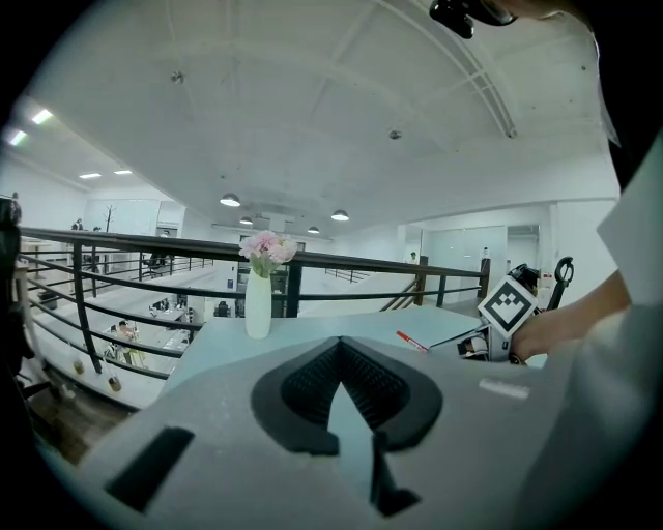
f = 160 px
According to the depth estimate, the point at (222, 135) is 2.27 m from the camera.
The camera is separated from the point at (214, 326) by 0.40 m.
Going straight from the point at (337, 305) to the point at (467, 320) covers 1.81 m.
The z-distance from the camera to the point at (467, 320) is 0.70 m.
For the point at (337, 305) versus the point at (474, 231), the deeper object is the point at (474, 231).
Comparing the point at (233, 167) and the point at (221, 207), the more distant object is the point at (221, 207).
